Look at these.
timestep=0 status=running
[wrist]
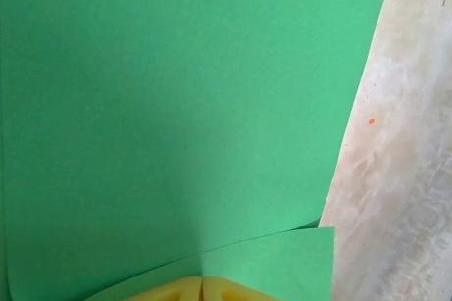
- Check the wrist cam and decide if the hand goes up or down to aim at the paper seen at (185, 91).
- Up.
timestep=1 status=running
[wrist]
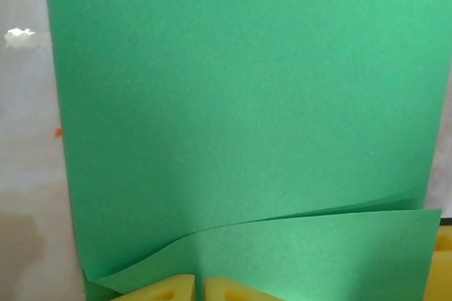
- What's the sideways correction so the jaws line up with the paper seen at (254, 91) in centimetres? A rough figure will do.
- Right by 1 cm.
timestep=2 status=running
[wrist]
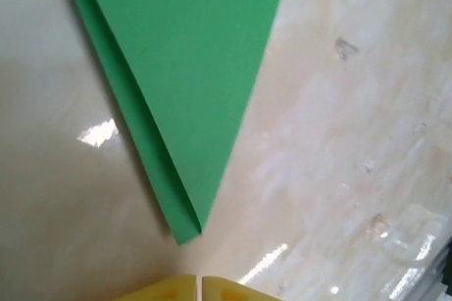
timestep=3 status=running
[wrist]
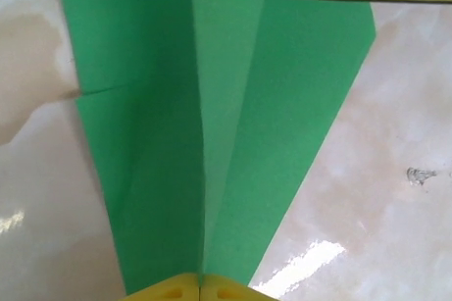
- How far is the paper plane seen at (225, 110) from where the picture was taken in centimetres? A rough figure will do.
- 11 cm.
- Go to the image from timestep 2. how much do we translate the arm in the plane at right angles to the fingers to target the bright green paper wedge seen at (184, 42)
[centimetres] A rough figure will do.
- Left by 0 cm, up by 6 cm.
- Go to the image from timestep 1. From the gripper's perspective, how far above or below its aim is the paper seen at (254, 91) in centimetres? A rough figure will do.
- Up by 5 cm.
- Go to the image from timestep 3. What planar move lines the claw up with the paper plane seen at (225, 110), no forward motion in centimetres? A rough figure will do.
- Right by 1 cm, up by 3 cm.
